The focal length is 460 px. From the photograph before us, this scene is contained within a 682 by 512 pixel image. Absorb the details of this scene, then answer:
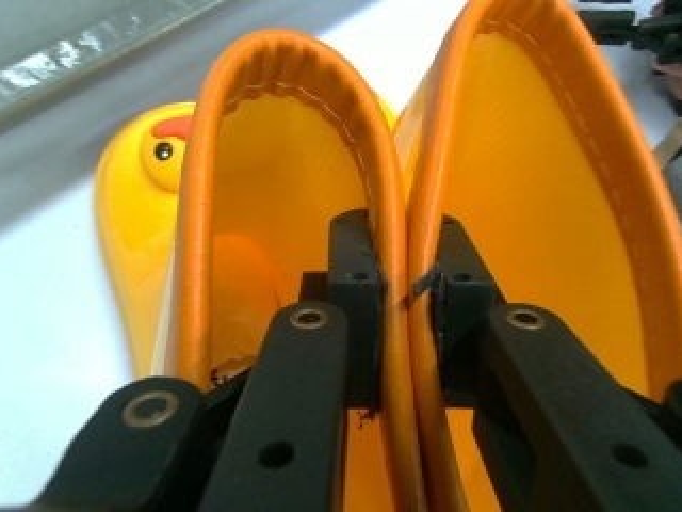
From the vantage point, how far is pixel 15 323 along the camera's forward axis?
22.0 centimetres

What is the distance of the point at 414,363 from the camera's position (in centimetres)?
8.7

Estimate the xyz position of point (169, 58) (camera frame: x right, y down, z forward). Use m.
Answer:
(-0.098, -0.113, 0.266)

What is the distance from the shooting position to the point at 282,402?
0.198ft

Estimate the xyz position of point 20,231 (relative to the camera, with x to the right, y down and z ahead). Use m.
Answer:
(-0.155, -0.012, 0.228)

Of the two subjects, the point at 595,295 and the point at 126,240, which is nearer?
the point at 595,295

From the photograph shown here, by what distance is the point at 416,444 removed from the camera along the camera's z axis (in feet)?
0.270

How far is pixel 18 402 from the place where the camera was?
0.215 m

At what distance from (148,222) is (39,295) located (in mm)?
66

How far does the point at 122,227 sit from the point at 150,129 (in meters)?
0.047

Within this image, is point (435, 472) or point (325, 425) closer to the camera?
point (325, 425)

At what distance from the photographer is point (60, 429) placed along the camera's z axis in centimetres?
21.8

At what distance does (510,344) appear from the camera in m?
0.070

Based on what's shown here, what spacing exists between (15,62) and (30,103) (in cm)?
2.2

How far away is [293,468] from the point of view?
5.1cm

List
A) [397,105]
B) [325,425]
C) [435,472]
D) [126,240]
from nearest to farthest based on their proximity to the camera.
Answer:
1. [325,425]
2. [435,472]
3. [126,240]
4. [397,105]

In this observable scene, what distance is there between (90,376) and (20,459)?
0.043 meters

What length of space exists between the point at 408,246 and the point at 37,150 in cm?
22.3

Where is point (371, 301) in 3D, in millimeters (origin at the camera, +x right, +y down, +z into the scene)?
(6, 8, 84)

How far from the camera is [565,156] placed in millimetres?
177

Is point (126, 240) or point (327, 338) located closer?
point (327, 338)

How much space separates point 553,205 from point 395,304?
11.8 cm

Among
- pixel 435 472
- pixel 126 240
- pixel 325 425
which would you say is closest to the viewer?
pixel 325 425
